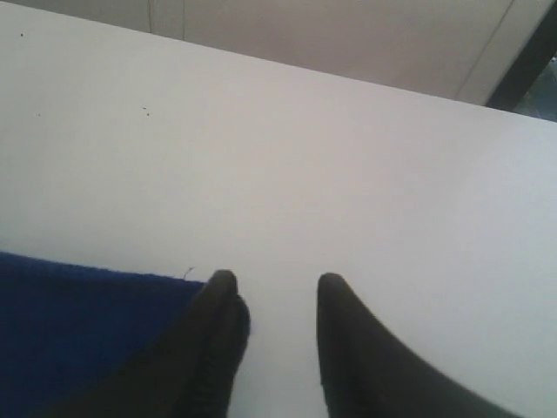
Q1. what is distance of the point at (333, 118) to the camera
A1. 306 mm

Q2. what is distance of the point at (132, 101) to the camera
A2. 284 mm

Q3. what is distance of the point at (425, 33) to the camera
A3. 738 mm

